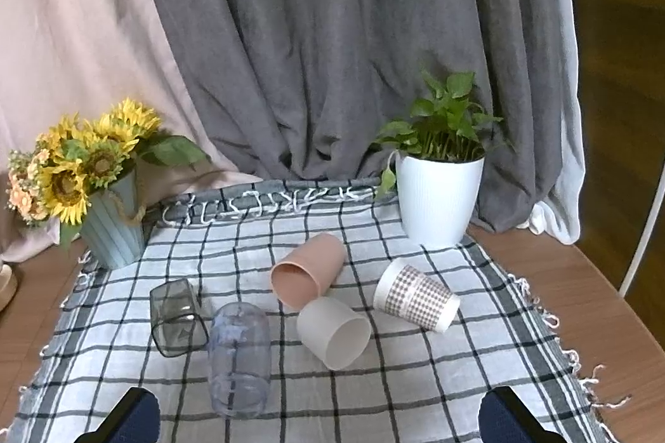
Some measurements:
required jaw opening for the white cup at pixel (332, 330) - 8.3 cm.
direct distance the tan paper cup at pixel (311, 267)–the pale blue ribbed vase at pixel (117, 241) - 35.1 cm.
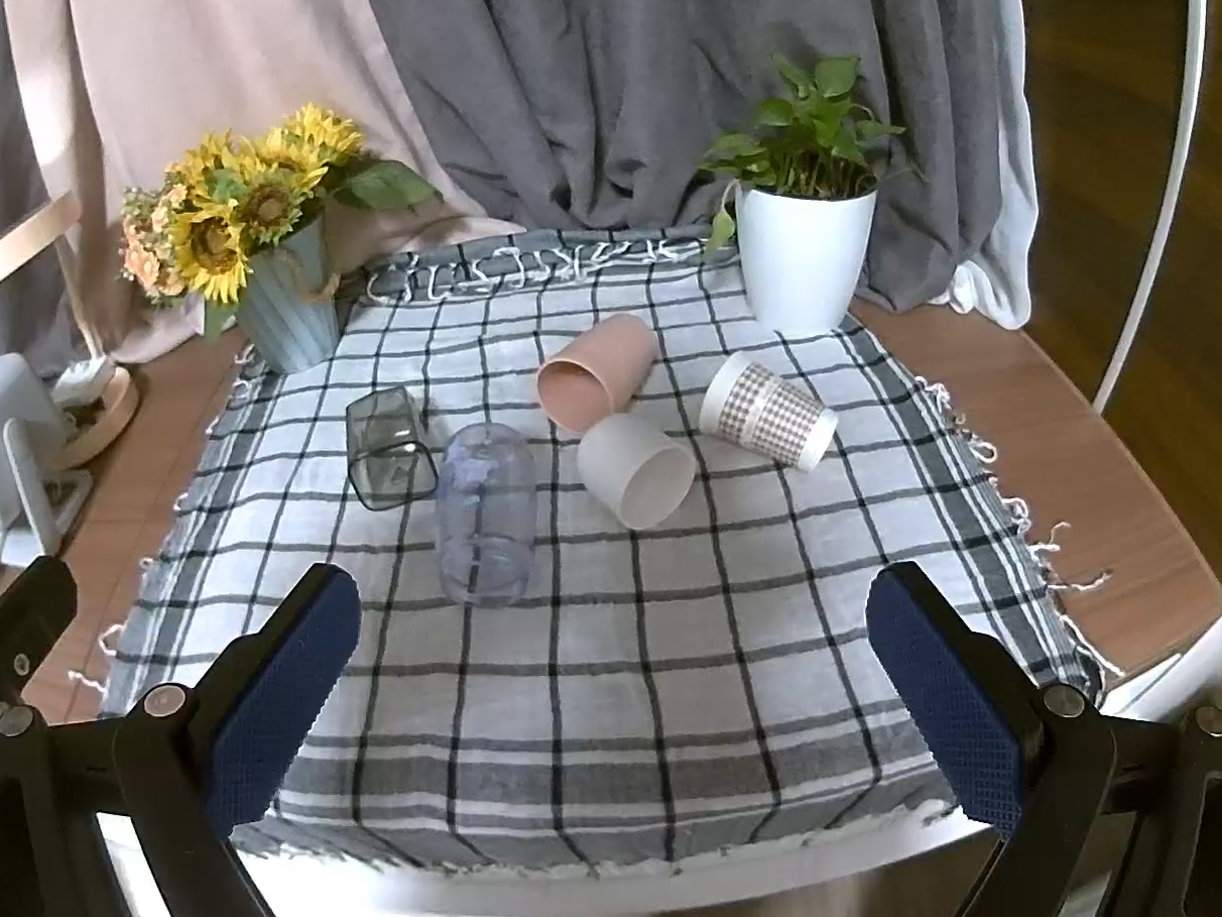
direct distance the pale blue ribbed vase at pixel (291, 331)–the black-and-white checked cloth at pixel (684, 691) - 52.3 cm.
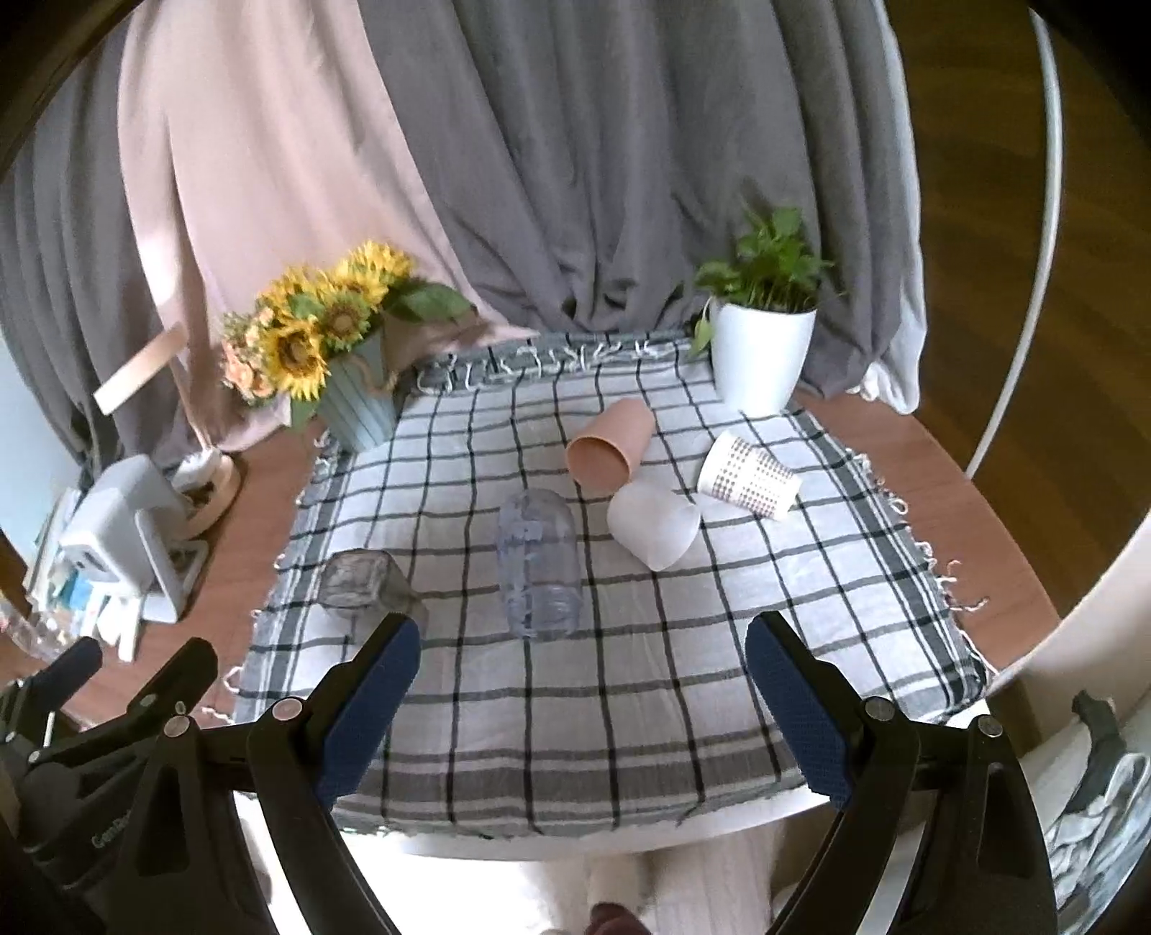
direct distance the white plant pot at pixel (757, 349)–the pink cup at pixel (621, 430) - 20.0 cm.
